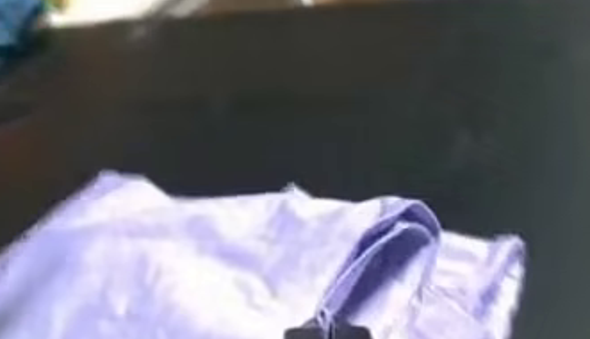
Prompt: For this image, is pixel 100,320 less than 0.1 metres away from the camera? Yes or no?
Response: No.

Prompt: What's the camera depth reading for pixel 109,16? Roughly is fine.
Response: 0.87 metres.

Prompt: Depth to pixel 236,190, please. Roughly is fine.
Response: 0.40 metres.

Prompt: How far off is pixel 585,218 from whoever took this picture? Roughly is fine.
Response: 0.29 metres.

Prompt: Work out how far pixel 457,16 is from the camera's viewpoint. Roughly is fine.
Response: 0.52 metres.

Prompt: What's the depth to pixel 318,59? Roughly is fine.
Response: 0.53 metres.

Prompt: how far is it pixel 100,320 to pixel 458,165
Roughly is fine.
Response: 0.22 metres.

